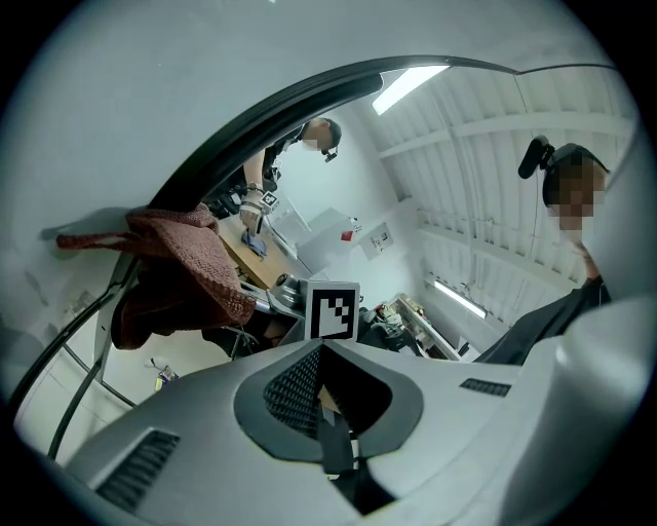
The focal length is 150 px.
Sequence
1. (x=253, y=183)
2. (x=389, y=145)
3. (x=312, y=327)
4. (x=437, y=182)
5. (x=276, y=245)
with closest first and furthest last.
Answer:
(x=312, y=327) < (x=253, y=183) < (x=276, y=245) < (x=437, y=182) < (x=389, y=145)

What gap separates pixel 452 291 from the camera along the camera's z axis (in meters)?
2.258

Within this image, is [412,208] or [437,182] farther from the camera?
[412,208]

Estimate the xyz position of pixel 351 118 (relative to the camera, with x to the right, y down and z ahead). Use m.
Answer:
(0.414, -2.226, 1.954)

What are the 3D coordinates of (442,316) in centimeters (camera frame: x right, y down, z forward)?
(290.5, 144.6, 317.7)

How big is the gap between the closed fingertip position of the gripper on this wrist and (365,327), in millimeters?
1488

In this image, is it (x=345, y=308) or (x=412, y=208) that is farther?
(x=412, y=208)

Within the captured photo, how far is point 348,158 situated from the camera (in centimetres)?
219.3

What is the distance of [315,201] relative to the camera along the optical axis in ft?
7.648

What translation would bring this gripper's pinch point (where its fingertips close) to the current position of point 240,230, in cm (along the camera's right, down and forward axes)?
(-43.0, -19.3, 60.3)

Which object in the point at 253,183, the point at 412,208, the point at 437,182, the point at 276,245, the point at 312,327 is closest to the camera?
the point at 312,327

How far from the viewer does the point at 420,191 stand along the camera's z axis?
222.6 centimetres

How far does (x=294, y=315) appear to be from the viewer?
13.7 cm

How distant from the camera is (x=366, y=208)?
2522mm

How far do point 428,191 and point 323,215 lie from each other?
1.701 m

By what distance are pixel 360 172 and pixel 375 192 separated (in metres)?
0.424

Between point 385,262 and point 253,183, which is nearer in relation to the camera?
point 253,183

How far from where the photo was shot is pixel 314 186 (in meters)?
2.252

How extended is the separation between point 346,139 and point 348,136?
0.066m

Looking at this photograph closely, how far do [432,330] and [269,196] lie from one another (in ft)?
10.891

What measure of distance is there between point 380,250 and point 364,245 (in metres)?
0.345

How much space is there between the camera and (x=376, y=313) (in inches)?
57.10

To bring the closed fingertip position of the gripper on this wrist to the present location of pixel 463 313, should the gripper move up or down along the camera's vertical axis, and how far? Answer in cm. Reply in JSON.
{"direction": "down", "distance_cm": 111.5}

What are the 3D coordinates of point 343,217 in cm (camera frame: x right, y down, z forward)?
(23.3, -54.2, 198.6)

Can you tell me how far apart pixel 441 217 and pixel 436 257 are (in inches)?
42.20

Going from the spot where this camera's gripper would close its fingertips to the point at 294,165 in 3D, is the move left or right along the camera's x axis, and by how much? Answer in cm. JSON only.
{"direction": "left", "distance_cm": 47.3}

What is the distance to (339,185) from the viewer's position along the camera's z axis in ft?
7.601
